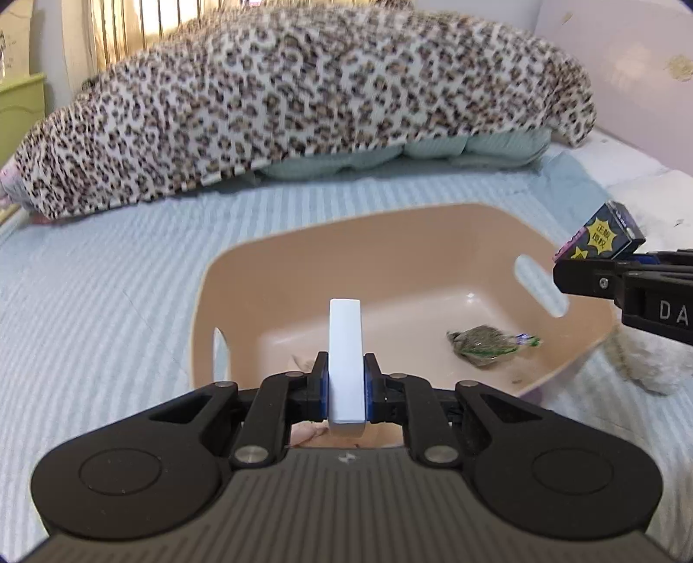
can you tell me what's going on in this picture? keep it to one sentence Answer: a gripper holds a white block in front of a peach plastic basket with a small packet in it, on a bed with a leopard-print blanket, while another black gripper at the right holds a small dark box.
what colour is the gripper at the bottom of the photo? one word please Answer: black
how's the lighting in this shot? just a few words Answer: fairly bright and even
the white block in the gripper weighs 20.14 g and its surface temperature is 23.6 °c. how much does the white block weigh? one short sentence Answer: the white block weighs 20.14 g.
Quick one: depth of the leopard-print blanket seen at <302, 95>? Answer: About 49.8cm
